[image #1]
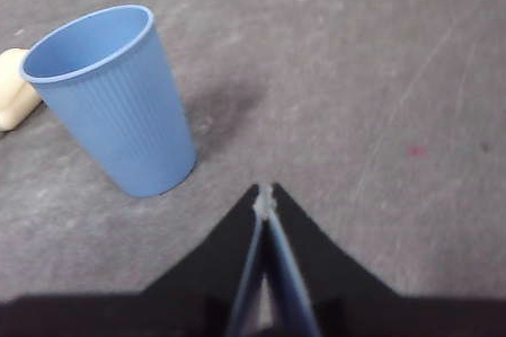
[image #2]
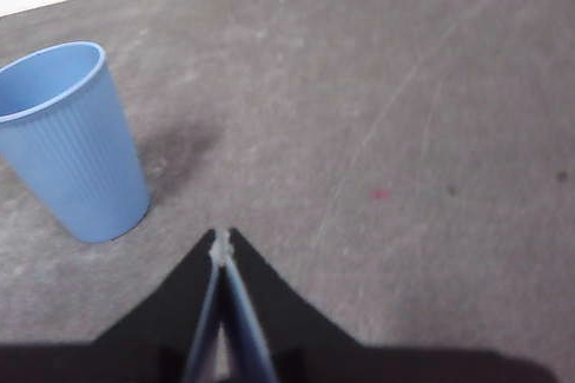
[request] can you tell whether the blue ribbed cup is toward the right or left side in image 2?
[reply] Left.
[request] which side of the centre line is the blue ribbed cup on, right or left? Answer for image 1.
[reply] Left.
